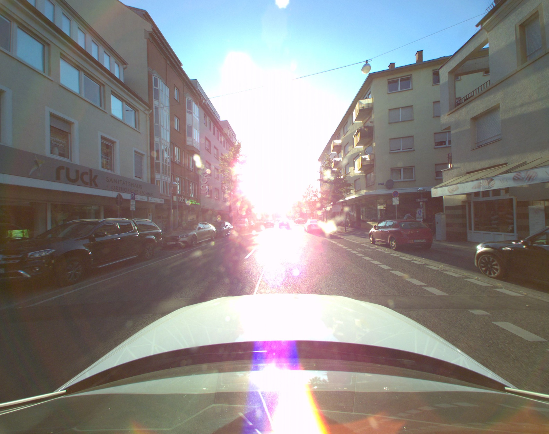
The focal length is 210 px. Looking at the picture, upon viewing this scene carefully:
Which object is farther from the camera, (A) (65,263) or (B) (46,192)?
(B) (46,192)

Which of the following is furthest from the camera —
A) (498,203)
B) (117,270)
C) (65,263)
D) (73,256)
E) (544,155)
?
(498,203)

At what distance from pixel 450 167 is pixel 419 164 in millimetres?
9559

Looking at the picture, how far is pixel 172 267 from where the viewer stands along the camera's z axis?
6.88 meters

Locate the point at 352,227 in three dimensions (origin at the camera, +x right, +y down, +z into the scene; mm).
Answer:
(10338, 1565, 28421)

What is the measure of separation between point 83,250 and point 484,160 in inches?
660

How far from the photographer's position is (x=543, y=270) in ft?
13.8

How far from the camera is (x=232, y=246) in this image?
37.3 feet

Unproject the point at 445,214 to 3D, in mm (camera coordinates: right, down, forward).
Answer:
(9844, -96, 12108)

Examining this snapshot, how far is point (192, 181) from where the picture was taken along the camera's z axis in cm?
2248

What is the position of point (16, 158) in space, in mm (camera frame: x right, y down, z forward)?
(-8584, -1862, 6731)

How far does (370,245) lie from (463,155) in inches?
279

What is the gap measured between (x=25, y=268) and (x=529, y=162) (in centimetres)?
1676

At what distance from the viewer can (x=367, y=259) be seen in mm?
7485

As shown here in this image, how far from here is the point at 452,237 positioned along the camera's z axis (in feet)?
40.0

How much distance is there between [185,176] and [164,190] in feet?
12.0

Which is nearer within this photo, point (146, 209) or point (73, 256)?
point (73, 256)

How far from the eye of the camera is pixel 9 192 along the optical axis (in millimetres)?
7137

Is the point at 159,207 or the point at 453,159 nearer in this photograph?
the point at 453,159

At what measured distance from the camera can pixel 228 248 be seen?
10.8 meters

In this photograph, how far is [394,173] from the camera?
21494 mm

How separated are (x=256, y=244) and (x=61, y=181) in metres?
8.69

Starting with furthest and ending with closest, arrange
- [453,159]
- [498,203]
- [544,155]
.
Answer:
[453,159] > [498,203] > [544,155]
